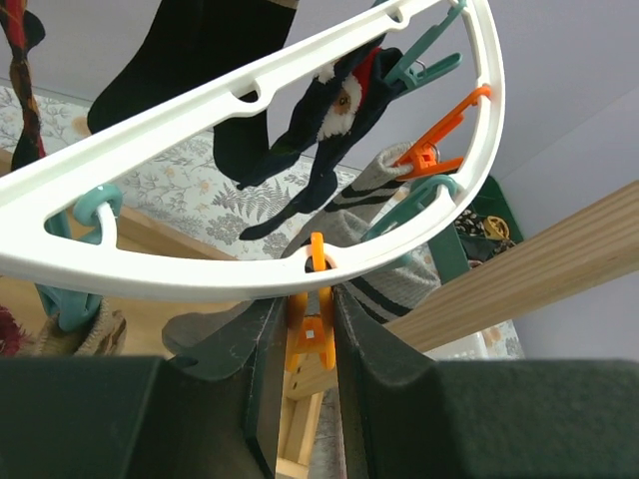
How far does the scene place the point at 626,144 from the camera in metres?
0.758

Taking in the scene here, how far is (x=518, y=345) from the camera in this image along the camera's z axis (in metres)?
0.834

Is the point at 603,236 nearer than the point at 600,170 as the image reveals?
Yes

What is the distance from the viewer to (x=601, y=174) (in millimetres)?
788

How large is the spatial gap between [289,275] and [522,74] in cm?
76.9

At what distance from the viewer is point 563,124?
83.4 centimetres

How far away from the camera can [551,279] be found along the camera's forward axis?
0.786 ft

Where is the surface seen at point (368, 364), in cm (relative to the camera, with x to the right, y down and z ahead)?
(1.1, 2.3, 7.3)

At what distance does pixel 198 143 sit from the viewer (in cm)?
68.7

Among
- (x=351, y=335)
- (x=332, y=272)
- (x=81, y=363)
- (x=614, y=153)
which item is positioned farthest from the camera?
(x=614, y=153)

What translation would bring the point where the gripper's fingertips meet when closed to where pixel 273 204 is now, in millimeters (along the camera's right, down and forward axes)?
(-68, -88, 551)

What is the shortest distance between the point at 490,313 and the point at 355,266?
0.192 metres

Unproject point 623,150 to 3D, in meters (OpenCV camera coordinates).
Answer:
(0.613, -0.183, 0.760)

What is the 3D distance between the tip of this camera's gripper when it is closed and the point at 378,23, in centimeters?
12.3

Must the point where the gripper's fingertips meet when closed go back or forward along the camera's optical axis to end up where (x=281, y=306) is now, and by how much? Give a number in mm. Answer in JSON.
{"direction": "back", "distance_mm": 30}

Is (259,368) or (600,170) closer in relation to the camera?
(259,368)

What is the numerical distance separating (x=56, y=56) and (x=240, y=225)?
1.176 feet

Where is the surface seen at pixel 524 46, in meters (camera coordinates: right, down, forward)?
(0.357, -0.330, 0.649)

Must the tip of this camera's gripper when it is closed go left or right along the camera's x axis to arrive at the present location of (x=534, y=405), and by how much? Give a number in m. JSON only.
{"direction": "right", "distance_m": 0.019}

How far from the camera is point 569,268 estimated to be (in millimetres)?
231

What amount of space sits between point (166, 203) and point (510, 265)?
496mm

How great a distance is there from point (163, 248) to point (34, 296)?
15.7cm

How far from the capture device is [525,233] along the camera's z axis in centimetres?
91.2

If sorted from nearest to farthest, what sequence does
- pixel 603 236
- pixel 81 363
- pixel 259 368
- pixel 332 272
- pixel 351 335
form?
pixel 81 363 → pixel 259 368 → pixel 351 335 → pixel 332 272 → pixel 603 236

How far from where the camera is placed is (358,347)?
0.280ft

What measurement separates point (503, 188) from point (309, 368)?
741mm

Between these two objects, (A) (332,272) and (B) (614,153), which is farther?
(B) (614,153)
